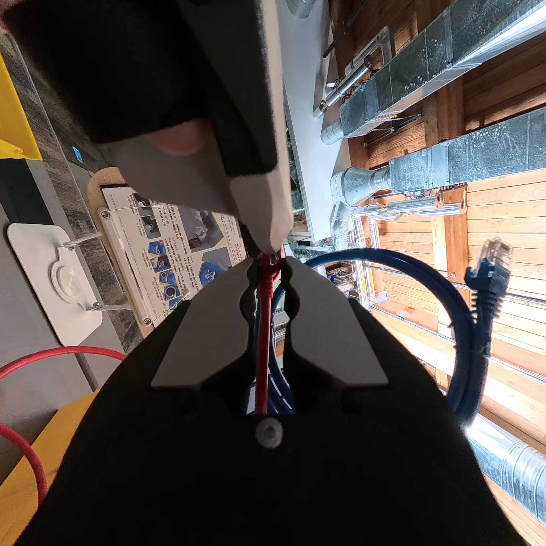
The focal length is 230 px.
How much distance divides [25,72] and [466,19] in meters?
3.398

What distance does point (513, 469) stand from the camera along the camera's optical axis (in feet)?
5.473

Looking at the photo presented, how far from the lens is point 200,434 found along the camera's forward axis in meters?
0.050

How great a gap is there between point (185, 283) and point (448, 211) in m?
2.311

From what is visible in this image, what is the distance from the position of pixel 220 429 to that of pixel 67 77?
0.256 feet

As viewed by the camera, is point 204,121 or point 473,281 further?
point 473,281

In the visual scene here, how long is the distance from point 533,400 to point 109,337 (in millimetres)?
2693

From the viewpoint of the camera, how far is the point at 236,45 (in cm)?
4.0

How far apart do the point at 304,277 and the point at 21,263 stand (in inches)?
18.50

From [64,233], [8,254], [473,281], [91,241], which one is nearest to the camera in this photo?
[473,281]

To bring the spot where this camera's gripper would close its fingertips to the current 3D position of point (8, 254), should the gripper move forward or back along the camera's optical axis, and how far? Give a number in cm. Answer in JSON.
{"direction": "forward", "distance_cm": 19.6}

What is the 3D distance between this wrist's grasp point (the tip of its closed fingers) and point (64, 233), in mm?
564

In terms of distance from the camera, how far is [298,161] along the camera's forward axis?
9.417ft

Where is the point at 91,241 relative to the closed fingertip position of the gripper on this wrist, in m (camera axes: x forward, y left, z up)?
(2.109, 1.779, 0.299)

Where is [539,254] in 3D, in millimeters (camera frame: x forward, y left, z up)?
(1837, -2140, 152)

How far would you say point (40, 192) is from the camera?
45.4 centimetres

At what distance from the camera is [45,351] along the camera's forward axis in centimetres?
25.1

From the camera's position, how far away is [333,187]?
9.729 feet

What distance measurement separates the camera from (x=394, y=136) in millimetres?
2703

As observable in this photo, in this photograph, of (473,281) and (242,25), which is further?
(473,281)

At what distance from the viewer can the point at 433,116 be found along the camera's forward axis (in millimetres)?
1980

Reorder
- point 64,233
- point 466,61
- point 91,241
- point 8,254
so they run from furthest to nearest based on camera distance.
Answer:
point 91,241 > point 466,61 > point 64,233 > point 8,254

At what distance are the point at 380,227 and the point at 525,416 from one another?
2.410 m

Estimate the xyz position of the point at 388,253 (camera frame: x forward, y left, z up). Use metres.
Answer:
(0.134, -0.068, 0.011)

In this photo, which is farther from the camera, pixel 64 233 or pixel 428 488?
pixel 64 233

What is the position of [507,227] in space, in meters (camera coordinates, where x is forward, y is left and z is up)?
(1.977, -2.023, 0.389)

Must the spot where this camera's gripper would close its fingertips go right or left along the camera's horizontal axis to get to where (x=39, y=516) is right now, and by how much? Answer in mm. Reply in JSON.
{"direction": "left", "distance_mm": 41}
